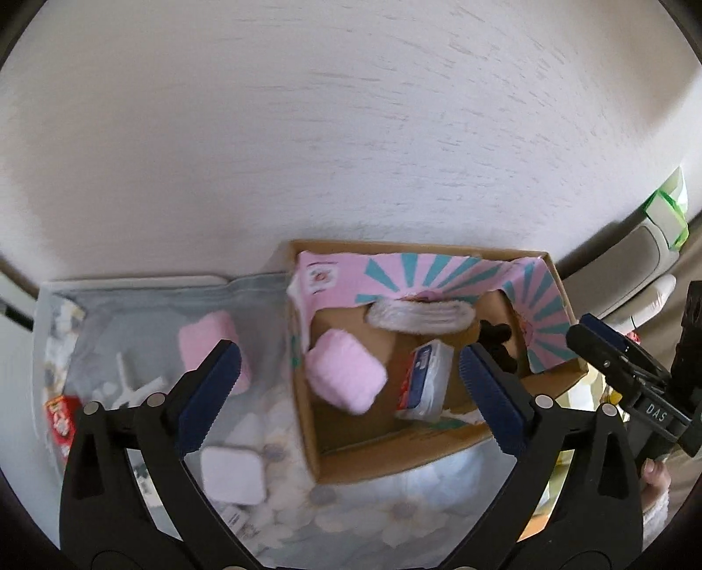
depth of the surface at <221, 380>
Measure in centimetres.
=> about 8.7 centimetres
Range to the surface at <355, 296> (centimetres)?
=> about 28.7 centimetres
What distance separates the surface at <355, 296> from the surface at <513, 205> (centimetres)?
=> about 19.9 centimetres
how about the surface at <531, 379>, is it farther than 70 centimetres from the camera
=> no
